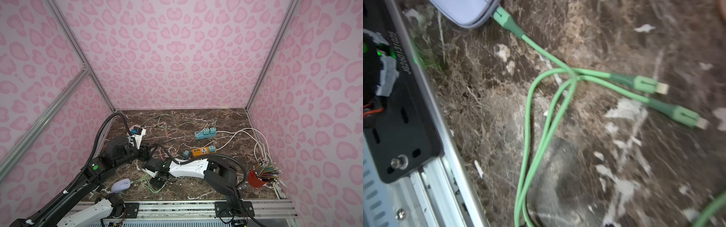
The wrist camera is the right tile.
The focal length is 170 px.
<question>Estimate how far from the lens the green plug at 506,21 is. Reply in plain English.</question>
<answer>The green plug at 506,21 sits about 14.4 cm away.</answer>
<question>Estimate how far from the lens pixel 545,42 is. Reply in plain English.</question>
<answer>Pixel 545,42 sits about 13.9 cm away.</answer>
<question>Estimate how far from the lens pixel 664,196 is. Reply in plain English.</question>
<answer>Pixel 664,196 sits about 10.5 cm away.</answer>
<question>Estimate how far from the lens pixel 675,222 is. Reply in plain English.</question>
<answer>Pixel 675,222 sits about 10.3 cm away.</answer>
<question>Estimate how far from the lens pixel 574,63 is. Reply in plain English.</question>
<answer>Pixel 574,63 sits about 13.0 cm away.</answer>
<question>Estimate how far from the lens pixel 437,205 is. Reply in plain English.</question>
<answer>Pixel 437,205 sits about 16.8 cm away.</answer>
